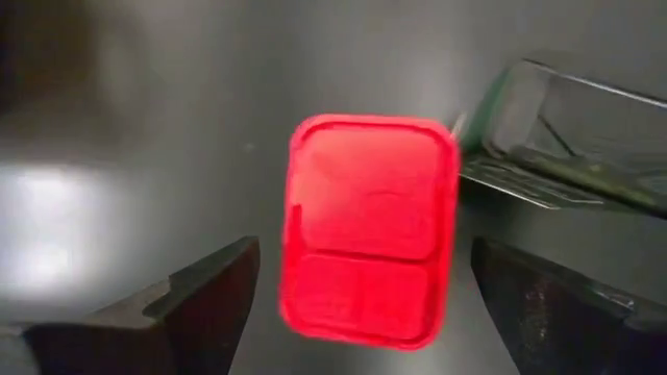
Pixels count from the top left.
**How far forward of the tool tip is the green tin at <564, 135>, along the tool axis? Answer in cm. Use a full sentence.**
Counting only the direction the gripper points, the green tin at <564, 135> is ahead of the jaw tips by 6.4 cm.

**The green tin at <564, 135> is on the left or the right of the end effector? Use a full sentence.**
From the hand's current position, the green tin at <564, 135> is to the right.

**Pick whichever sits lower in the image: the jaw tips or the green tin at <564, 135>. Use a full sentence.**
In the image, the jaw tips appear lower than the green tin at <564, 135>.

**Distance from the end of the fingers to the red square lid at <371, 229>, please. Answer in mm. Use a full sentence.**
The distance from the fingertips to the red square lid at <371, 229> is 16 mm.

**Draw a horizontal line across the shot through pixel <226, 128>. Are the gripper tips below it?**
Yes.

